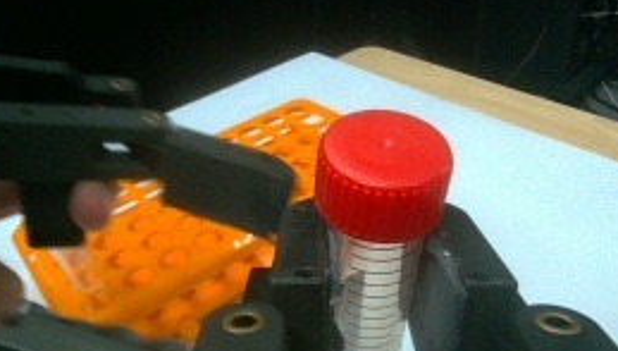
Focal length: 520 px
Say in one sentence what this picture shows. A dark gripper holds a clear, marked tube with a screw-on lid above a table where a plastic rack with round holes lies.
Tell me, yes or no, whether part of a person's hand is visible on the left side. Yes, some fingers are visible.
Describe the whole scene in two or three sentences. In the foreground, black gripper jaws hold a clear tube with a red ridged cap and dark graduation lines. Behind it, an orange rack with round holes sits on a white surface, with a wooden edge visible beyond and a dark background. On the left, a second dark gripper-like tool reaches in, with a bit of a person's fingers showing.
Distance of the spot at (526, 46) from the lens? about 58.8 inches
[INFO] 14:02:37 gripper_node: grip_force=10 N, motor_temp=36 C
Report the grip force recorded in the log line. 10 N
